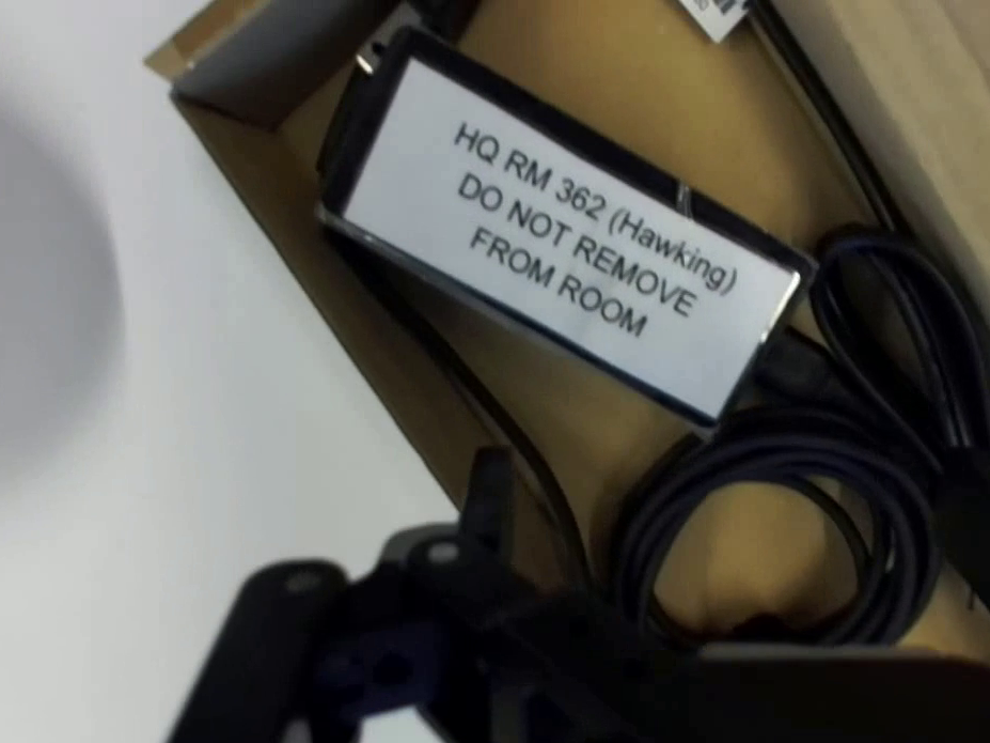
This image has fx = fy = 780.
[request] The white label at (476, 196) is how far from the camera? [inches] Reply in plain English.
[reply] The camera is 6.5 inches from the white label at (476, 196).
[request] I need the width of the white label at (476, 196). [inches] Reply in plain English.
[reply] It's about 1.3 inches across.
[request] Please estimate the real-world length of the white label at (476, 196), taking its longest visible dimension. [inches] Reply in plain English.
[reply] I'd put the white label at (476, 196) at 3.6 inches.
